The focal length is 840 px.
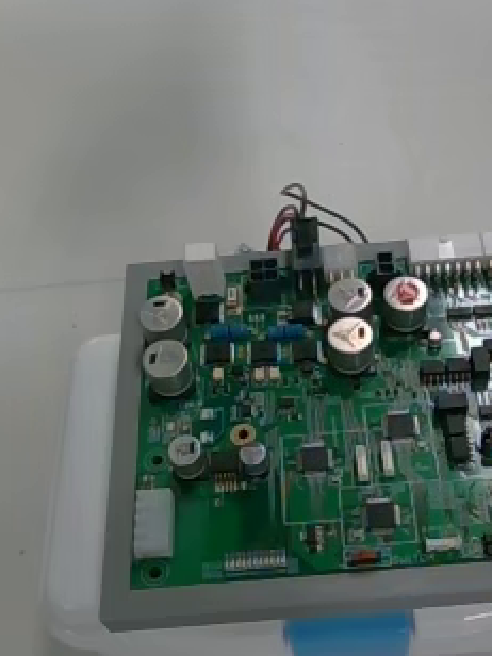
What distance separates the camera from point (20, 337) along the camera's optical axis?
55.3 centimetres

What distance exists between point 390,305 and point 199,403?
8.4 centimetres

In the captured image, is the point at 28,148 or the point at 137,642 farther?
the point at 28,148

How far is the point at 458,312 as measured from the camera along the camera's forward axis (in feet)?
1.099

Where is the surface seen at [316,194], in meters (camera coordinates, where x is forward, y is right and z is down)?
(0.601, 0.051, -0.093)

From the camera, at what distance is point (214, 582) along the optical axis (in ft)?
0.933

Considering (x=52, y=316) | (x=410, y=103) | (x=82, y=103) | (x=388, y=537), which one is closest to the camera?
(x=388, y=537)

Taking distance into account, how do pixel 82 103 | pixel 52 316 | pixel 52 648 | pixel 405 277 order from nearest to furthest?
pixel 405 277 < pixel 52 648 < pixel 52 316 < pixel 82 103

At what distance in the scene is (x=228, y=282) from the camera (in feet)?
1.182

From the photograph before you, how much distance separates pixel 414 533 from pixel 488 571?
29 mm

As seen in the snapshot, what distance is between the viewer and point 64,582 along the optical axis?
32.4cm

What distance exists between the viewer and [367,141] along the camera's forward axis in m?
0.629

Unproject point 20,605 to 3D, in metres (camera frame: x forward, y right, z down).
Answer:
(0.439, -0.118, 0.146)

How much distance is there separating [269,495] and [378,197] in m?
0.339

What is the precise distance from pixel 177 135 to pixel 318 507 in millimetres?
427

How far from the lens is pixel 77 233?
1.987 ft

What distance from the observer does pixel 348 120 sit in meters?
0.646

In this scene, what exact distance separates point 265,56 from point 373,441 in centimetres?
48.0

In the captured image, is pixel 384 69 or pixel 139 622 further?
pixel 384 69

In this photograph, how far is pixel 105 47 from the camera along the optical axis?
0.741m

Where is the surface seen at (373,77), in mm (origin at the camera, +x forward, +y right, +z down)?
(675, 102, -198)

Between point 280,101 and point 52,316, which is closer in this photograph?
point 52,316

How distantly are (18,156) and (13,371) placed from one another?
0.676 feet
